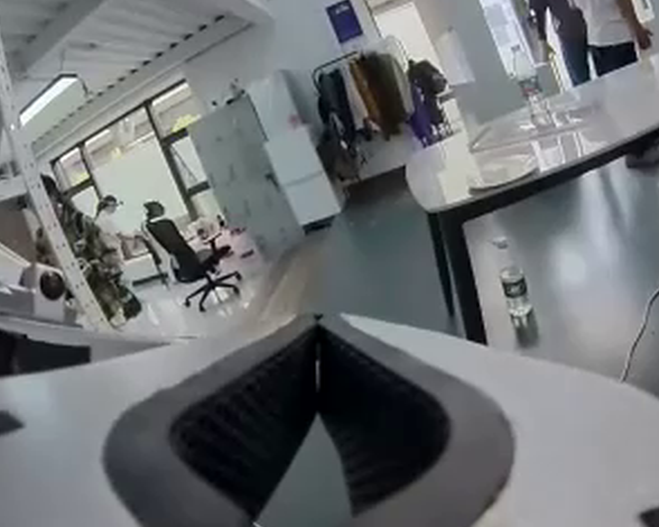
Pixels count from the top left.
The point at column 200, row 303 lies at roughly 337 cm from the camera.
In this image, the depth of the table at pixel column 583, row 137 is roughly 60 cm.
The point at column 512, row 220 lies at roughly 196 cm from the camera.
